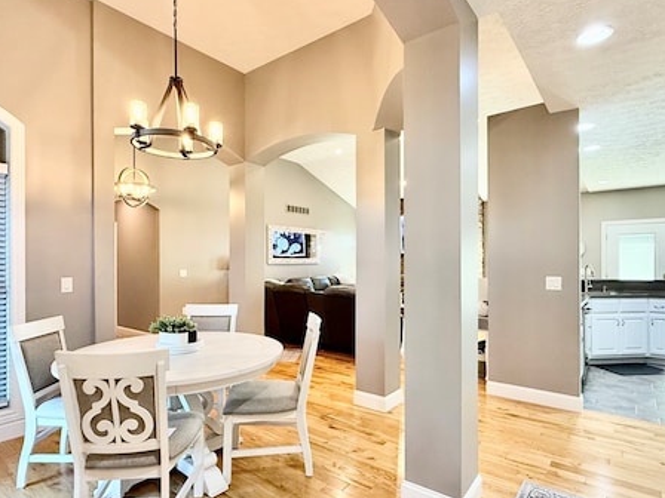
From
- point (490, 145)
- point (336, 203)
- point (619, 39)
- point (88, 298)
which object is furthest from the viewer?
point (336, 203)

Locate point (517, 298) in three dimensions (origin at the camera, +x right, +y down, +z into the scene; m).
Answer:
(1.75, 0.48, 3.71)

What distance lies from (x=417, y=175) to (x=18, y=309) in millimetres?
3022

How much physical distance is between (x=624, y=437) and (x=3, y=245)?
15.8 ft

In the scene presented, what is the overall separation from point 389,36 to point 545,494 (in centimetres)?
320

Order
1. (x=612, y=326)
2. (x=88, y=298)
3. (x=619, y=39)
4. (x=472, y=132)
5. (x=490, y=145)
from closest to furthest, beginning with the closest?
(x=472, y=132), (x=619, y=39), (x=88, y=298), (x=490, y=145), (x=612, y=326)

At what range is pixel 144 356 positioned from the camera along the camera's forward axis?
1.53 metres

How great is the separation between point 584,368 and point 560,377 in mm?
1117

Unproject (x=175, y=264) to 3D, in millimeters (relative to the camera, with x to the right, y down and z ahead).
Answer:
(-2727, 285, 6729)

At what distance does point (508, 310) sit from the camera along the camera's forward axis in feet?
12.3

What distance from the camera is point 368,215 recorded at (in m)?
3.50

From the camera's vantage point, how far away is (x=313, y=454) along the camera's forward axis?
8.34 feet

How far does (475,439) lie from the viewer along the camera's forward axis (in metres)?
2.02

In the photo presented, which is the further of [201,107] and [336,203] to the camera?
[336,203]

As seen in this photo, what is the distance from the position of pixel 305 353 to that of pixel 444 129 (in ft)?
4.66

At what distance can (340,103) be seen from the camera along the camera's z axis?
3718 mm

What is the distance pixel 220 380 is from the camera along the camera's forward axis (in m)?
1.84

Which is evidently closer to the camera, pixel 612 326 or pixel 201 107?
pixel 201 107

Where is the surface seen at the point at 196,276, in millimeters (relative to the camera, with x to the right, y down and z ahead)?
(-2471, 513, 7029)

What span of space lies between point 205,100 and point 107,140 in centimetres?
117

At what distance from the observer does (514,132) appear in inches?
149

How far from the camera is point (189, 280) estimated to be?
6.91 m

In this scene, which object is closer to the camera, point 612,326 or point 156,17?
point 156,17
